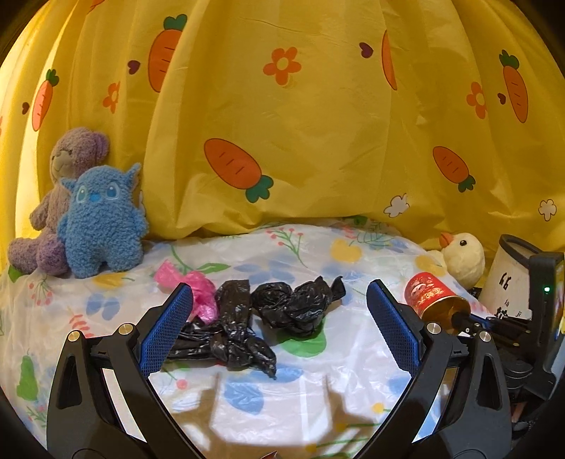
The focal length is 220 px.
[request] How far off is the blue plush at (102, 222) from whoever took this picture?
[reply] 27.4 cm
[request] Tell me how far into the scene the spot at pixel (188, 206) sits, measured from the camera.
[reply] 36.5 cm
[request] Which is farther away in this picture, the pink bag at (198, 289) or the spot at pixel (245, 97)?
[reply] the spot at pixel (245, 97)
[request] What's the range from the camera to the yellow carrot-print curtain at (300, 123)?
[reply] 35.5 cm
